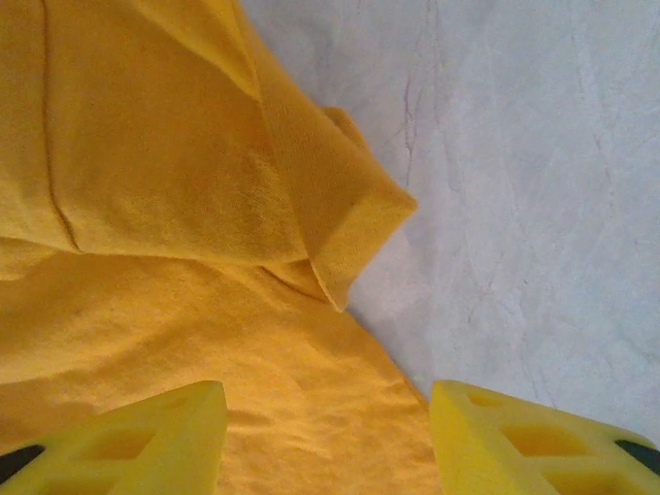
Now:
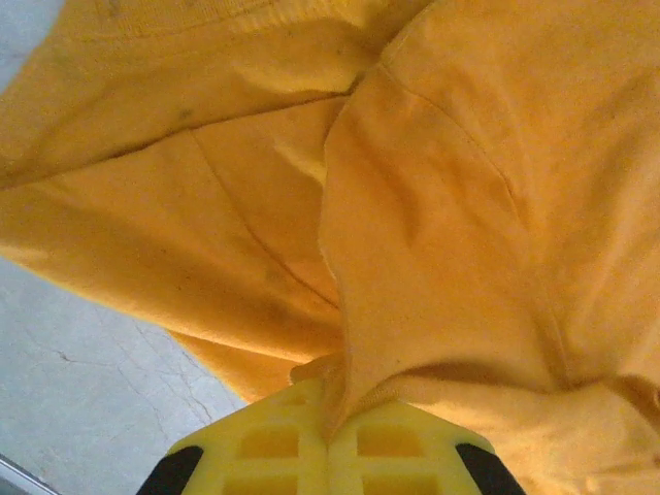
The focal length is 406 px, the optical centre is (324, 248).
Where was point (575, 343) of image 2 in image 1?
out of view
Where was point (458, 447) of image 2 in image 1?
on the gripper
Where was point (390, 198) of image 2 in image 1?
out of view
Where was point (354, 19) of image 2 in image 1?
out of view
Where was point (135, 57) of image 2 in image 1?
out of view
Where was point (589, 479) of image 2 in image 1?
out of view
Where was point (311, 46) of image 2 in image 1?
out of view
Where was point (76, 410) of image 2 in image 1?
out of view
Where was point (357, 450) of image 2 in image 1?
on the gripper
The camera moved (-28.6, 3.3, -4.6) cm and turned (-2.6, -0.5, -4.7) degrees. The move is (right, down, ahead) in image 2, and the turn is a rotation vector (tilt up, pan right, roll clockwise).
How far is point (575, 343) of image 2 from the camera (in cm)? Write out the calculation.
Match in image 1: out of view, so can't triangulate
Depth ≈ 16.0 cm
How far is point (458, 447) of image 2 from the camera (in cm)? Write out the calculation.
Match in image 1: it moves with the camera, so can't triangulate
Depth ≈ 6.2 cm
